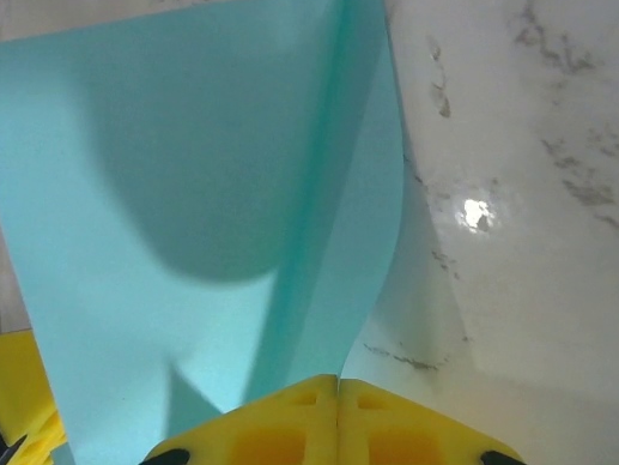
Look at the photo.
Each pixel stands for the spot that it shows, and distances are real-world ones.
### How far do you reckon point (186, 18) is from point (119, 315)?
6.8 centimetres

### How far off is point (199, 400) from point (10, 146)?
7.3 centimetres

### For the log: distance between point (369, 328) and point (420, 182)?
3.4 centimetres

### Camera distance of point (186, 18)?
9.8 centimetres

